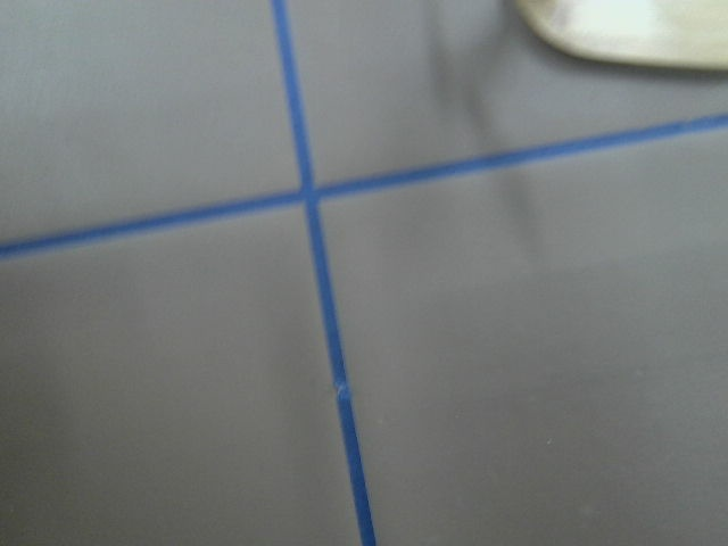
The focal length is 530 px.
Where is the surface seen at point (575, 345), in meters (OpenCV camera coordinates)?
(0.145, 0.048, 0.364)

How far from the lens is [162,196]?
36.4 cm

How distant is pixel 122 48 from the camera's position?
0.365 m

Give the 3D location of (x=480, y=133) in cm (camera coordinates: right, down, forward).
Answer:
(8.0, -9.9, 36.7)

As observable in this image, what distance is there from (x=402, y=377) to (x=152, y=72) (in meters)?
0.271

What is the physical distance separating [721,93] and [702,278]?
13.1cm

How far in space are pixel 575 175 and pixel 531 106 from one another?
57mm

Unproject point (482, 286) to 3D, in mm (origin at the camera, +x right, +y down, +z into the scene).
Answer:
(81, 7, 364)

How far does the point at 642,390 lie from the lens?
1.193ft

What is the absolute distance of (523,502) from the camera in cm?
36.0

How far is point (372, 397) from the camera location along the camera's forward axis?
361 mm

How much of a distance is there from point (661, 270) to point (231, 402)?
310 millimetres

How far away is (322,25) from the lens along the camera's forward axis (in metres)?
0.368

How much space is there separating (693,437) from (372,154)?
29.5 cm

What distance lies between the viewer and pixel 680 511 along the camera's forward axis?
1.185 feet

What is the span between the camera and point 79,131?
1.193 feet

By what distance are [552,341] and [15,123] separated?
15.72 inches

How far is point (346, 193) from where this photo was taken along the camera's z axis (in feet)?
1.198
